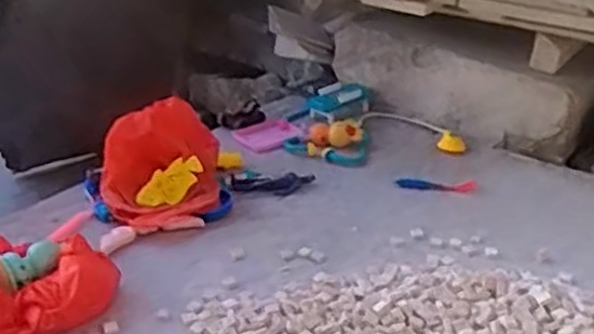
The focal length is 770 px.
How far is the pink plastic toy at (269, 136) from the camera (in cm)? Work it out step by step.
Opposite edges: (240, 145), (298, 127)
True span ~ 10.2 cm
Apparent span = sqrt((298 - 240)**2 + (145 - 127)**2) = 61 px
Distance = focal length * true span / apparent span = 770 * 10.2 / 61 = 128.8 cm
